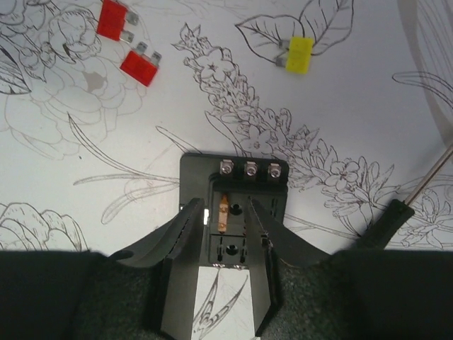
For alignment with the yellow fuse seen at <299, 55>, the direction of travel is right.
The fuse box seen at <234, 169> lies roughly 37 millimetres from the fingertips.
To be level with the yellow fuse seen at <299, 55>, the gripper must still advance 71 millimetres.
